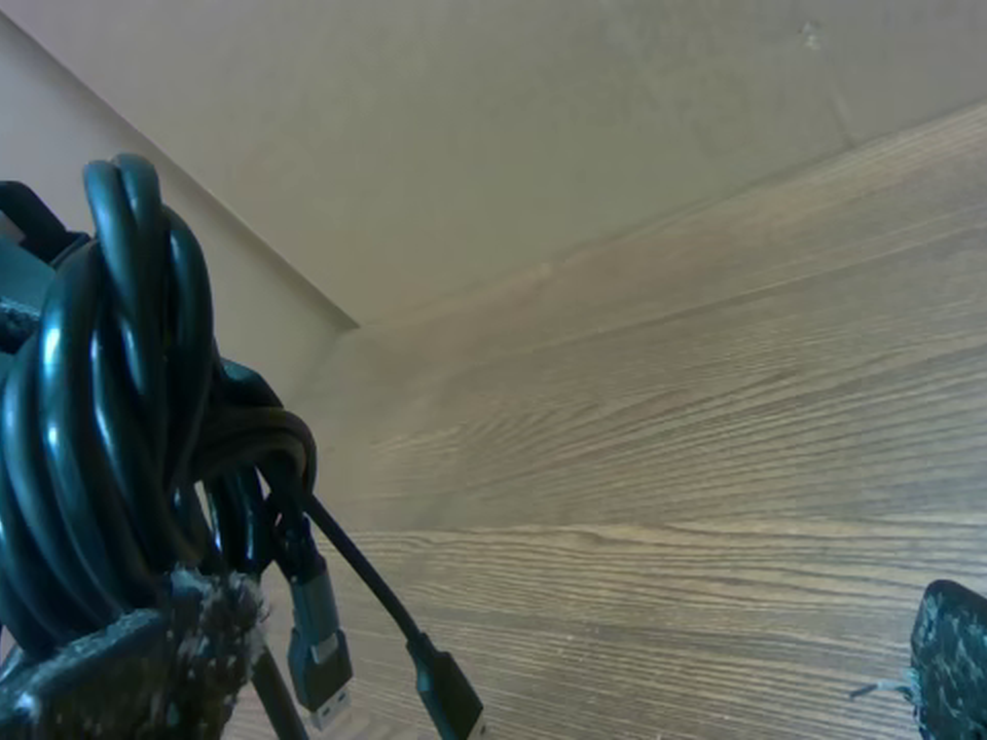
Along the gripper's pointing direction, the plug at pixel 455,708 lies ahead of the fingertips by 7 cm.
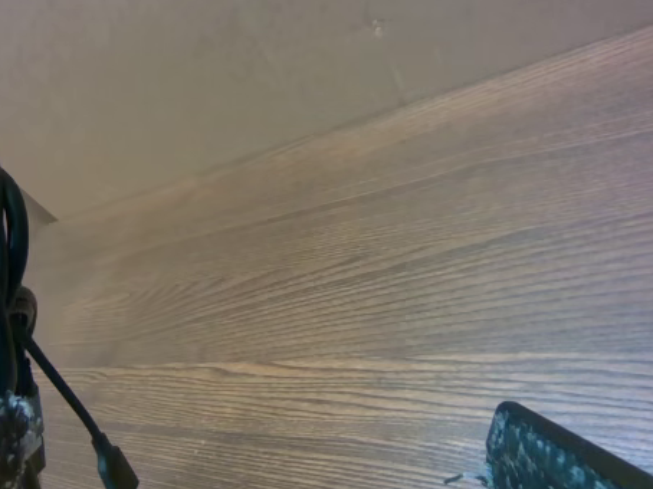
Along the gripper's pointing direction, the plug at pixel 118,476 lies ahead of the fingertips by 8 cm.
